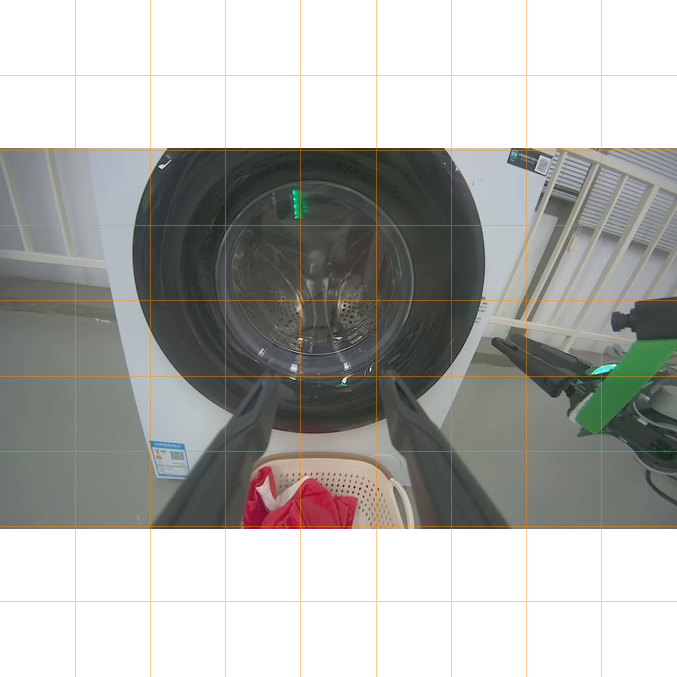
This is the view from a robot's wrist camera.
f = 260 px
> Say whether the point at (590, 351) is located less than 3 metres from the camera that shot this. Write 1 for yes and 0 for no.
1
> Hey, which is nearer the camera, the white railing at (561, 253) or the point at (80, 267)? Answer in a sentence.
The point at (80, 267) is the nearer one.
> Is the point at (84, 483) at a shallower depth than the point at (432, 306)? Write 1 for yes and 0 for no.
0
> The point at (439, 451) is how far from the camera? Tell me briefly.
Looks like 0.066 metres.
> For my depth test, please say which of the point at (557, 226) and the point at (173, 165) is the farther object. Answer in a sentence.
I think the point at (557, 226).
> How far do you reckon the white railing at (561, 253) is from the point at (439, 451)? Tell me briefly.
~1.905 metres
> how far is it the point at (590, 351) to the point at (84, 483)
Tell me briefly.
Roughly 2.510 metres in a straight line.
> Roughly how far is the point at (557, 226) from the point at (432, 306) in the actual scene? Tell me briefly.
Just about 1.587 metres.
